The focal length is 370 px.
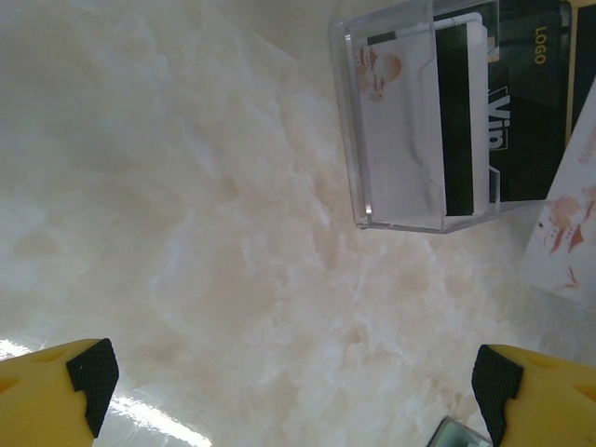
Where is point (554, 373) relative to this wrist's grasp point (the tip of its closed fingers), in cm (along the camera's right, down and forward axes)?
(5.2, -0.5, -2.1)

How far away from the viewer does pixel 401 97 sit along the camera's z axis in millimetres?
173

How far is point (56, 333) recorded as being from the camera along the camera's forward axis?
147 millimetres

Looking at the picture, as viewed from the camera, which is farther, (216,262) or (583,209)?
(216,262)

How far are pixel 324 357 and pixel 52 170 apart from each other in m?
0.166

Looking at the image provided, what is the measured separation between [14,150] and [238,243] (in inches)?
3.71

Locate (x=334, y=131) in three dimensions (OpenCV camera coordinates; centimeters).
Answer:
(2.2, -4.9, 18.9)

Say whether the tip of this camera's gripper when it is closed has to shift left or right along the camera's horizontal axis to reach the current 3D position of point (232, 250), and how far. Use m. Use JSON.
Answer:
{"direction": "left", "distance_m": 0.029}

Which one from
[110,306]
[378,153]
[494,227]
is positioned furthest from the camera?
[494,227]

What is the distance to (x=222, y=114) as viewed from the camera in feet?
0.527

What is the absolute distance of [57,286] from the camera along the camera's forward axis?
0.472 ft

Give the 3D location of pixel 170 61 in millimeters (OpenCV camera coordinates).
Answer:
(-49, -67, 147)

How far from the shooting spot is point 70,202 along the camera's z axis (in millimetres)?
140

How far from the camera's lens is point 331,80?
182mm

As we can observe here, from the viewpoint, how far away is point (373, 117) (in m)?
0.182

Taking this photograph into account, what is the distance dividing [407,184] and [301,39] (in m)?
0.087

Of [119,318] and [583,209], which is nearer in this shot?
[583,209]

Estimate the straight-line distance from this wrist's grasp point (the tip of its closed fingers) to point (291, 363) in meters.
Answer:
0.120

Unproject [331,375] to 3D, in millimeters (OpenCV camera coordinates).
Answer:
(24, 90, 221)

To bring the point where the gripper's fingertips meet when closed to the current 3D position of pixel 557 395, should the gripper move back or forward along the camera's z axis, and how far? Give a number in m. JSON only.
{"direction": "back", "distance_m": 0.028}

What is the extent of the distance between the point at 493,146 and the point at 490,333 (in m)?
0.177

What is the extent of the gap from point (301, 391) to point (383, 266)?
0.088 metres

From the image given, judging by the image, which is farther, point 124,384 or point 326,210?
point 326,210

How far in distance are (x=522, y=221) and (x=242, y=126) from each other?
0.236 metres

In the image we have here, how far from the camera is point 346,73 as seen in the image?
0.181 metres

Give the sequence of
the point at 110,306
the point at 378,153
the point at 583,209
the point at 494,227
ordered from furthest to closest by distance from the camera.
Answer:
the point at 494,227, the point at 378,153, the point at 110,306, the point at 583,209

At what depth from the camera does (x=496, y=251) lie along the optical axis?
0.899 ft
